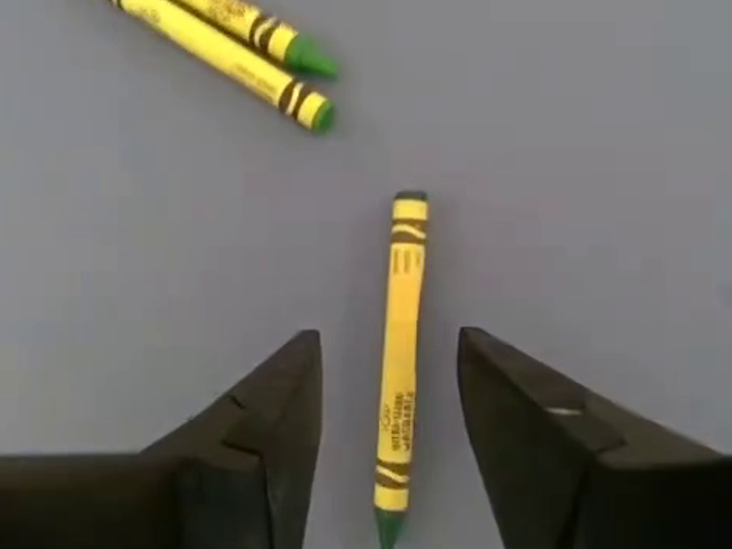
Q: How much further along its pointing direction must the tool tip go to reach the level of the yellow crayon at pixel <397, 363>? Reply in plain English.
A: Measured along the approach axis, the fingertips are short of the yellow crayon at pixel <397, 363> by 1.3 centimeters.
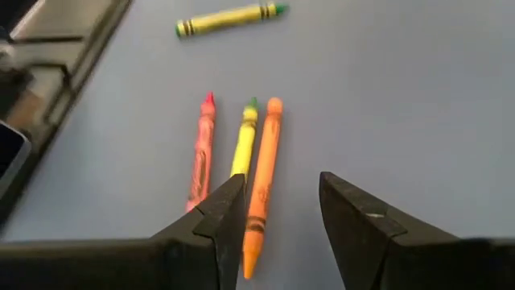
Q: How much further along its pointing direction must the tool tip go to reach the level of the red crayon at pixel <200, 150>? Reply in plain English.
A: Measured along the approach axis, the fingertips are short of the red crayon at pixel <200, 150> by 3.1 centimeters.
